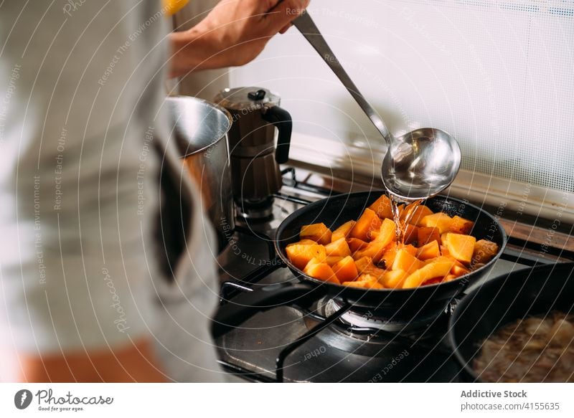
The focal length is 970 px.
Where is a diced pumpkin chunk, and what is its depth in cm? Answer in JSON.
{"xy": [429, 272], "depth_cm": 101.1}
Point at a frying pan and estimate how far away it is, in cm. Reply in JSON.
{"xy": [356, 295], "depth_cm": 99.3}
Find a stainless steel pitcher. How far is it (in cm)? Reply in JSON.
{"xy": [206, 158], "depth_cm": 108.3}
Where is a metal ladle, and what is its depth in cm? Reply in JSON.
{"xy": [405, 152], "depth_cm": 114.0}
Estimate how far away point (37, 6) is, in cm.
81.7
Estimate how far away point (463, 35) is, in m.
1.167
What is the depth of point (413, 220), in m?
1.132
